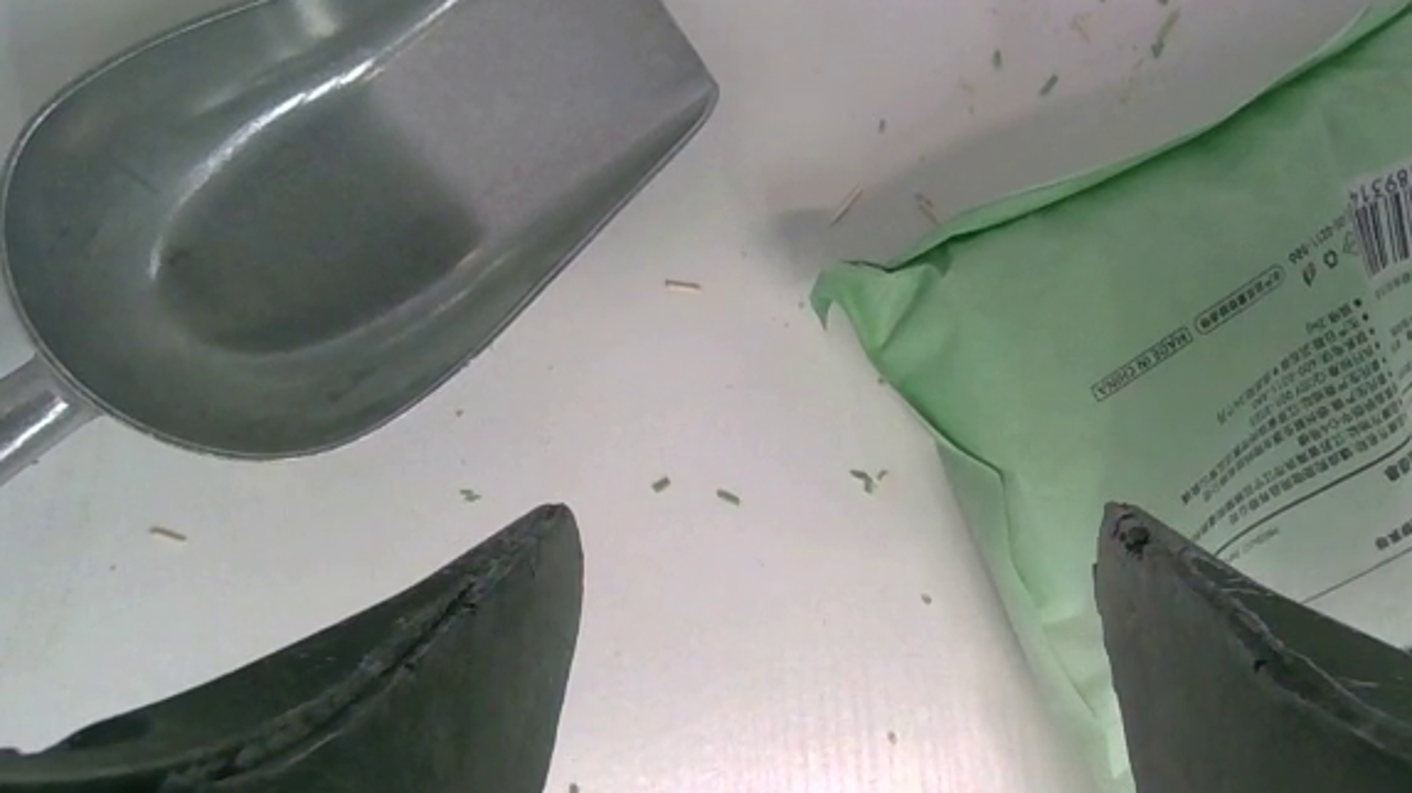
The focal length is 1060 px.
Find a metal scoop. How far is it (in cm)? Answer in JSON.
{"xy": [316, 183], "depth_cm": 22.6}
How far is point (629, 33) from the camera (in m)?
0.232
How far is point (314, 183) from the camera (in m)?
0.226
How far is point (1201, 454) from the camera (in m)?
0.277
